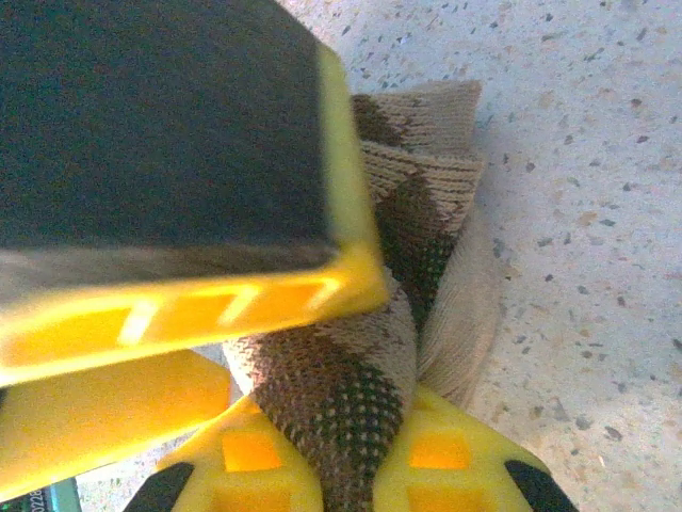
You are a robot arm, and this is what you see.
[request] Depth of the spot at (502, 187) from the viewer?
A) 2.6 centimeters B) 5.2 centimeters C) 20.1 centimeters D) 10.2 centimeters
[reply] D
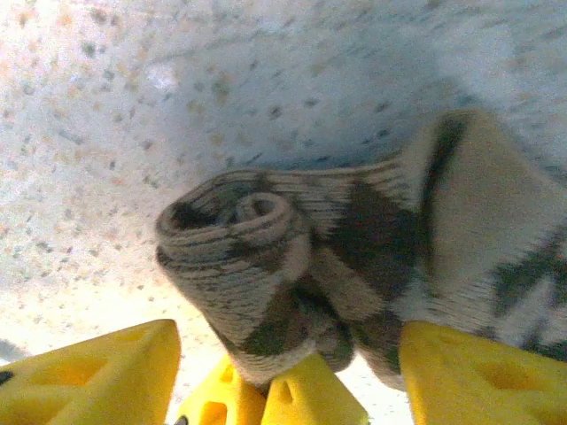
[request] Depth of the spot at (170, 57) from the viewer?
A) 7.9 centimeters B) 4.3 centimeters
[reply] A
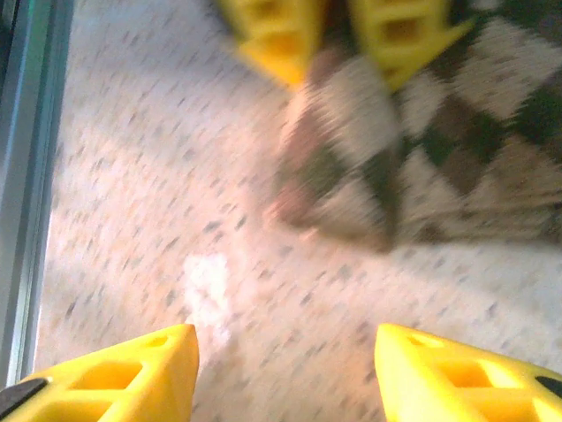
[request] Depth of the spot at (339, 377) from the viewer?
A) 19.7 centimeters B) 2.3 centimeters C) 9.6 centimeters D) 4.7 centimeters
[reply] C
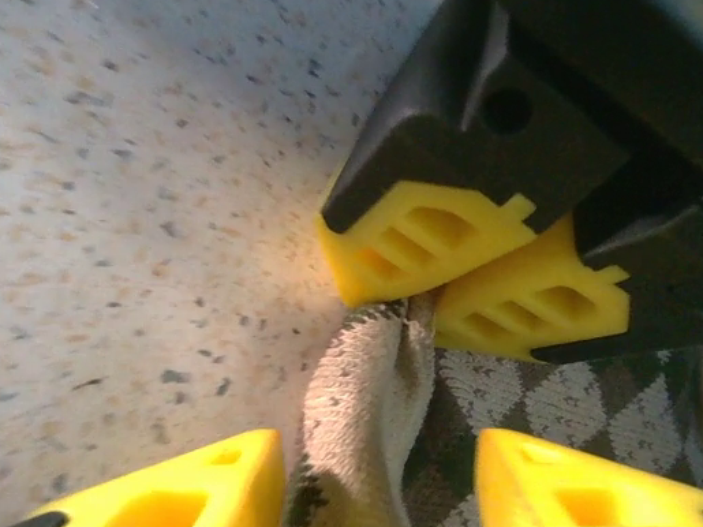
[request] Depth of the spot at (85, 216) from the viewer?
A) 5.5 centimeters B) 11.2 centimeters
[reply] B
